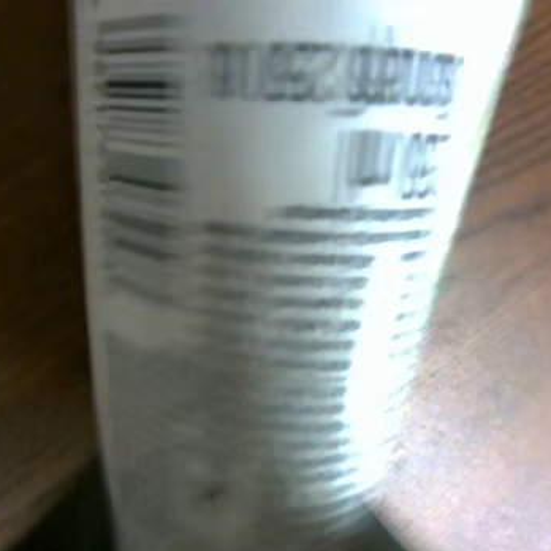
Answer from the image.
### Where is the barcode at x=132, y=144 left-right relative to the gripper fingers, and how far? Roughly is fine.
left 1 cm

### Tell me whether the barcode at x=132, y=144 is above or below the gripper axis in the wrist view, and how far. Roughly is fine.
up 6 cm

